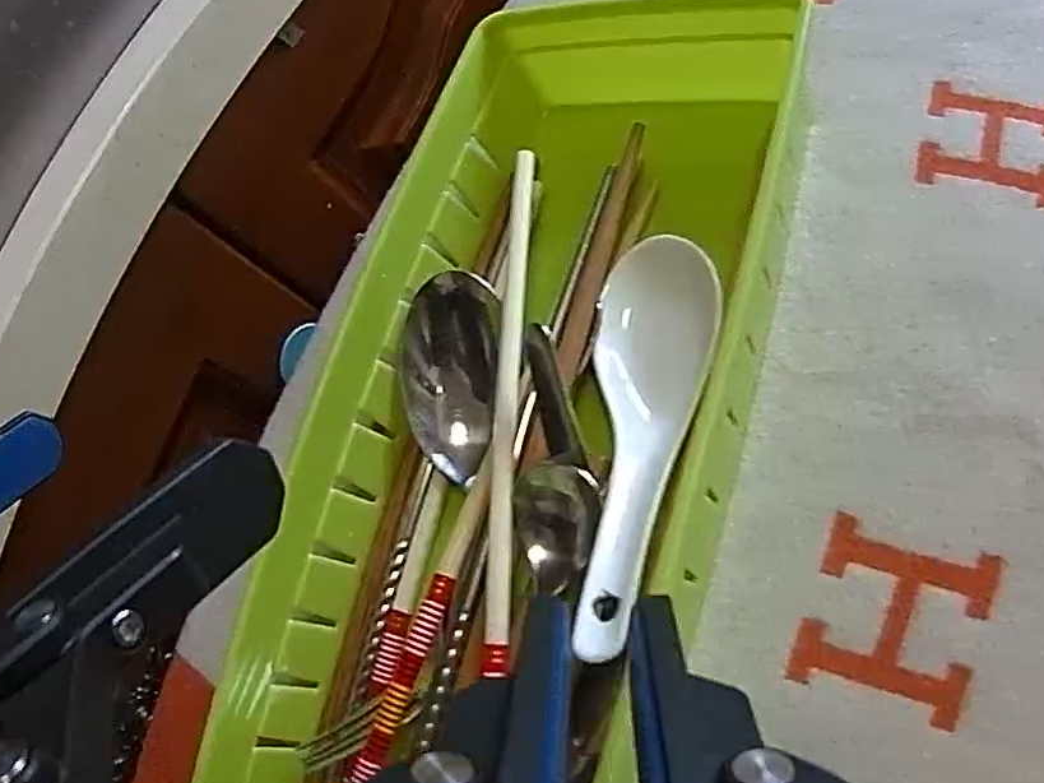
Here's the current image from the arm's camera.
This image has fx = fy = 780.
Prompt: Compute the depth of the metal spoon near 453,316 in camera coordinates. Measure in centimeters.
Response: That's 22.8 centimeters.

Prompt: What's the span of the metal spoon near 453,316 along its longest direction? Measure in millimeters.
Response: 61 millimeters, roughly.

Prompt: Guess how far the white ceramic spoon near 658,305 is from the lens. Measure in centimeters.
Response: The camera is 22.0 centimeters from the white ceramic spoon near 658,305.

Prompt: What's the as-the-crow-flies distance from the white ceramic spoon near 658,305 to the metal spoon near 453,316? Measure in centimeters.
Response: Estimated: 6.1 centimeters.

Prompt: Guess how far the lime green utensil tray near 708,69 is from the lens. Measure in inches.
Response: It's 9.5 inches away.

